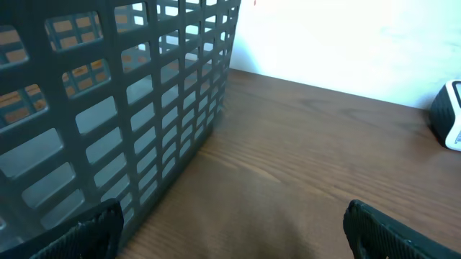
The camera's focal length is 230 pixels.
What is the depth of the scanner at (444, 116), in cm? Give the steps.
Real size ≈ 12.3 cm
Endpoints: (444, 84), (444, 147)
Apparent size = 147 - 84 = 63 px
Distance from the camera = focal length · real size / apparent size = 230 · 12.3 / 63 = 44.9 cm
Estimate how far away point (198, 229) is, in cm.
25.9
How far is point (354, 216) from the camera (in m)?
0.088
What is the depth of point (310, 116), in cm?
47.2
